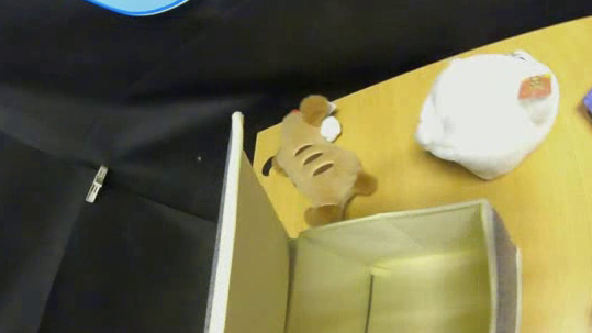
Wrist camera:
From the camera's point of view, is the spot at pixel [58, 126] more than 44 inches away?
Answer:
No.
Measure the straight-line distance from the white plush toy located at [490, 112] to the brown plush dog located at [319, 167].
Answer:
11.9 inches.
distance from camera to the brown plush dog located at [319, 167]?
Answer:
22.7 inches.
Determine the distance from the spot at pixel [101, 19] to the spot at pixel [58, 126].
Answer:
16.0 inches.
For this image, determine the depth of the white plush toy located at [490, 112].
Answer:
13.3 inches.
